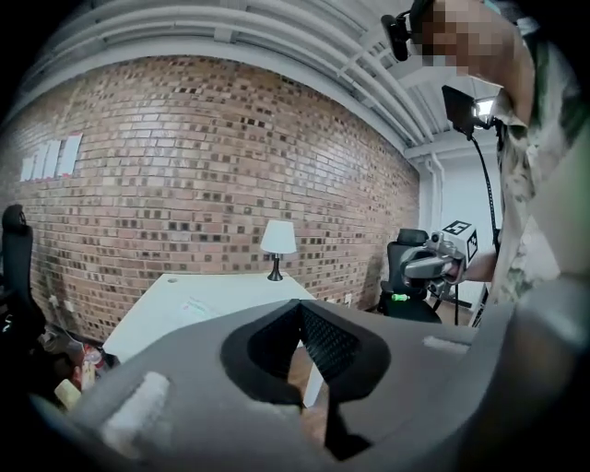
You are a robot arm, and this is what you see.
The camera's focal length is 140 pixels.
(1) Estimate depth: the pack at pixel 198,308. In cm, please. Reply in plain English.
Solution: The distance between the lens and the pack at pixel 198,308 is 44 cm.
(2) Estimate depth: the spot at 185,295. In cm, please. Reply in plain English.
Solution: The distance between the lens and the spot at 185,295 is 50 cm.
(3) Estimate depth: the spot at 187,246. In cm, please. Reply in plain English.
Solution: The distance between the lens and the spot at 187,246 is 69 cm.
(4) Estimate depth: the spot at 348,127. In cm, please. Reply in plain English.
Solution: The distance between the lens and the spot at 348,127 is 113 cm.
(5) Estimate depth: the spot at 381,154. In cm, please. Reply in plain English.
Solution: The distance between the lens and the spot at 381,154 is 141 cm.
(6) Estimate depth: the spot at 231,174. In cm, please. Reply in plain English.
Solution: The distance between the lens and the spot at 231,174 is 76 cm.
